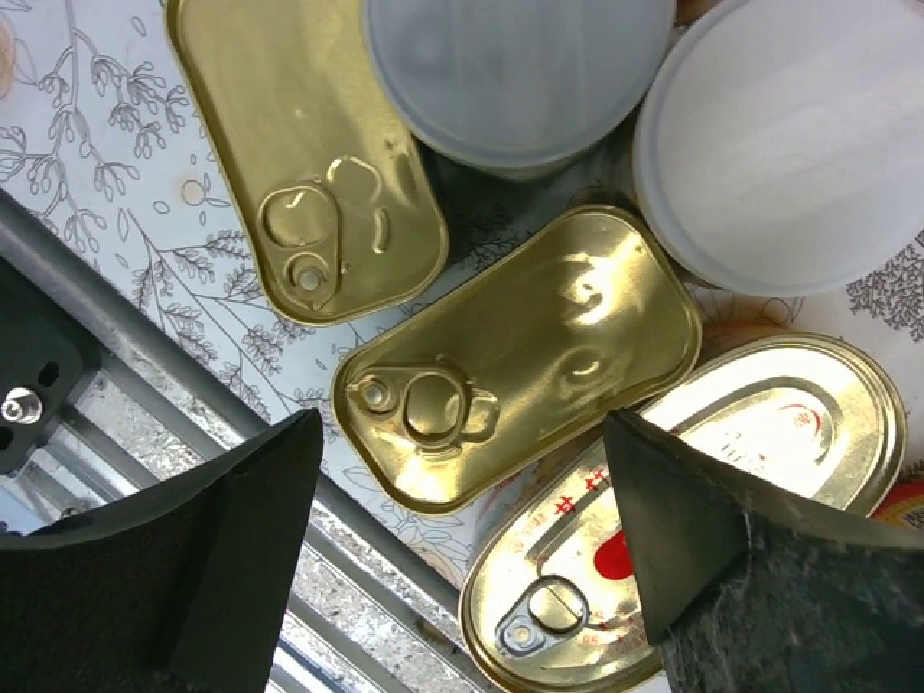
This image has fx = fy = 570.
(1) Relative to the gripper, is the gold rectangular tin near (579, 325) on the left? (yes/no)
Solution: No.
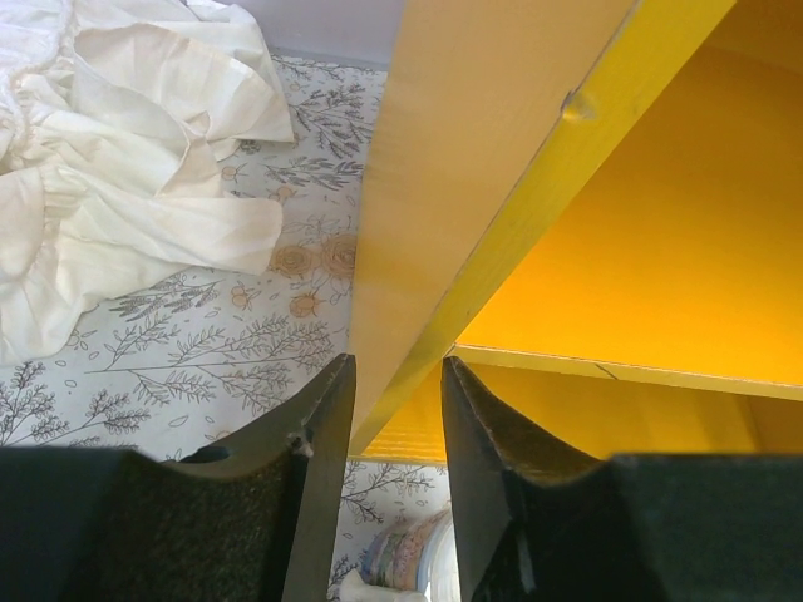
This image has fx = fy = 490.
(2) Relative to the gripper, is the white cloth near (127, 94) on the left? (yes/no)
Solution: Yes.
